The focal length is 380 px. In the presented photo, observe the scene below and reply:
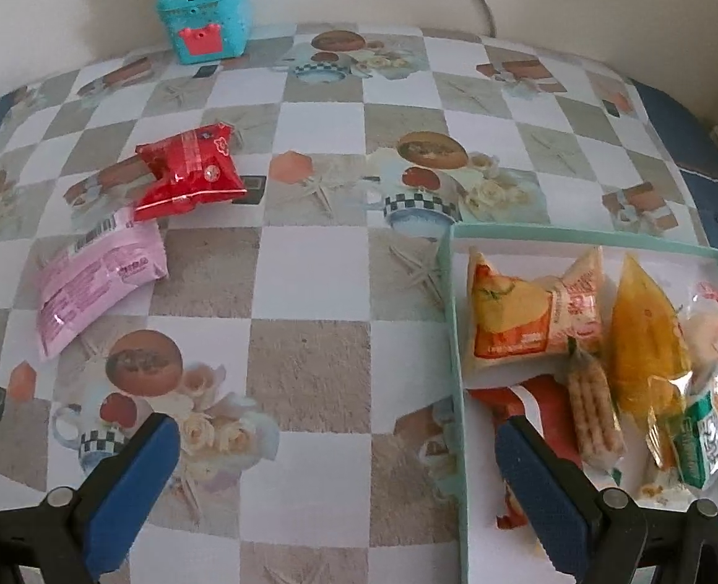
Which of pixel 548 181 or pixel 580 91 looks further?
pixel 580 91

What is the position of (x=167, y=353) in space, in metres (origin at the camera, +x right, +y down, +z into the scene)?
(-0.108, 0.035, 0.194)

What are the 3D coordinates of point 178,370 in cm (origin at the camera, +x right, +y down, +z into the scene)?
(-10.0, 4.3, 19.1)

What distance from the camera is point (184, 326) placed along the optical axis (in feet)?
0.661

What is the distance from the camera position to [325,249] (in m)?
0.226

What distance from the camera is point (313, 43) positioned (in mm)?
322

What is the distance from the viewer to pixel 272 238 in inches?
8.94

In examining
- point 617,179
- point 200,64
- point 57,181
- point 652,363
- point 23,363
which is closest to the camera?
point 652,363

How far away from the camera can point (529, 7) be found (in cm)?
31.5

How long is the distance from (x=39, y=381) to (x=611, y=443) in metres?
0.334

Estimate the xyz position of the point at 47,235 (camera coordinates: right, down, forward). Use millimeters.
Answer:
(-241, -47, 221)

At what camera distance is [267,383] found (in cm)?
19.2

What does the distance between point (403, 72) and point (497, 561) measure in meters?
0.376

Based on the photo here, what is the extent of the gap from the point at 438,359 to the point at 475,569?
12.0cm

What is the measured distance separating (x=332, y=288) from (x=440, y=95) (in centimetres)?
20.6

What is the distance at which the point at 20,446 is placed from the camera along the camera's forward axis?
0.158 metres

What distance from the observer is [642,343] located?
0.526ft

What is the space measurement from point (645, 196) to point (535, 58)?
193 millimetres

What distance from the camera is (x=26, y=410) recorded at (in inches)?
6.63

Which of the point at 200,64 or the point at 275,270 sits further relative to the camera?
the point at 200,64

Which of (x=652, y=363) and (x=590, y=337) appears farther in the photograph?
(x=590, y=337)

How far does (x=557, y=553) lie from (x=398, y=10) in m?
0.454

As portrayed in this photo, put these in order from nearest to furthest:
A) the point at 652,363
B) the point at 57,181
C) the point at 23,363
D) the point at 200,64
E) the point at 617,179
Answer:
1. the point at 652,363
2. the point at 23,363
3. the point at 57,181
4. the point at 617,179
5. the point at 200,64
